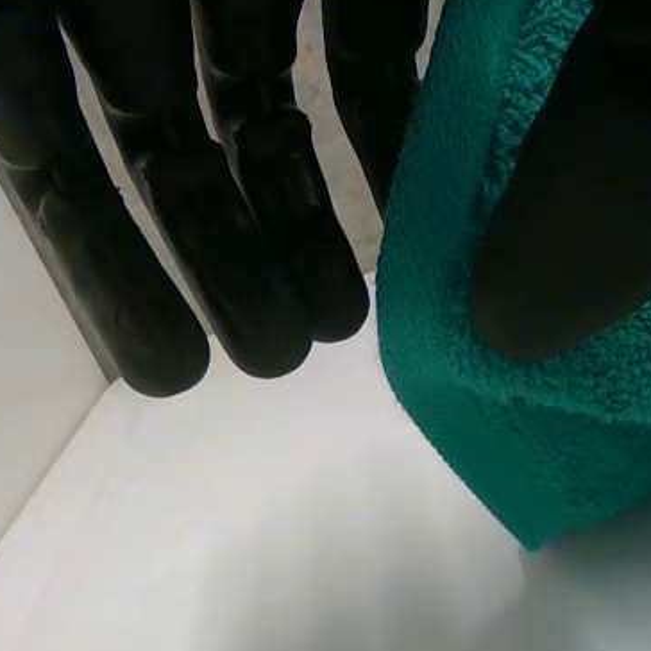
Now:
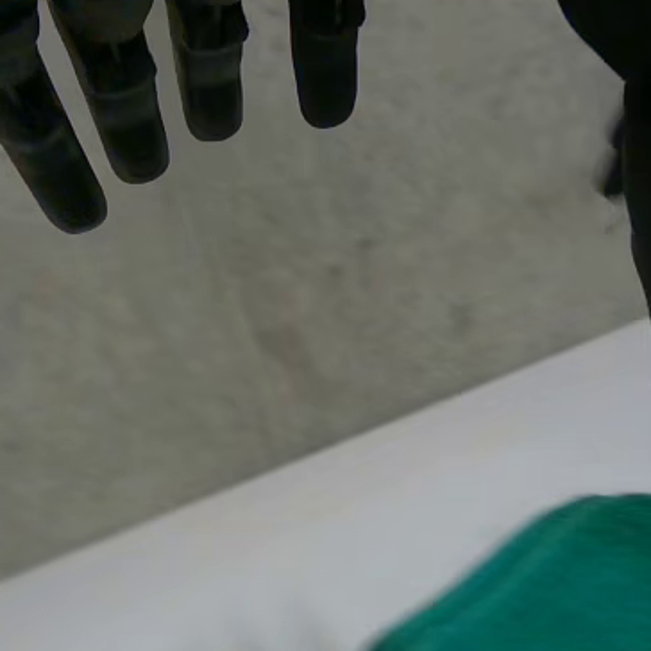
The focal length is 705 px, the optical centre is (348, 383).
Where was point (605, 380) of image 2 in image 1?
out of view
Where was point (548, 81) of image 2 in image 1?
out of view
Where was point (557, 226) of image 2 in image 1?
out of view
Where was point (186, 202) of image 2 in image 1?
out of view
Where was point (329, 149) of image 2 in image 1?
out of view
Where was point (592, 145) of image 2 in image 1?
out of view
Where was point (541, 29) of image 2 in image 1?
out of view
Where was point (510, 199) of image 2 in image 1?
out of view
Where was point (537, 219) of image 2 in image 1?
out of view
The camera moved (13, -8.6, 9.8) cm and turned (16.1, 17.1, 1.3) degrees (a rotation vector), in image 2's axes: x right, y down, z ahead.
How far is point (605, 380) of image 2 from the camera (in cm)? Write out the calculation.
Same point in image 1: out of view, so can't triangulate
Depth ~ 60.3 cm
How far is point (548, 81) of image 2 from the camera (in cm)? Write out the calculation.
Same point in image 1: out of view, so can't triangulate
Depth ~ 70.0 cm
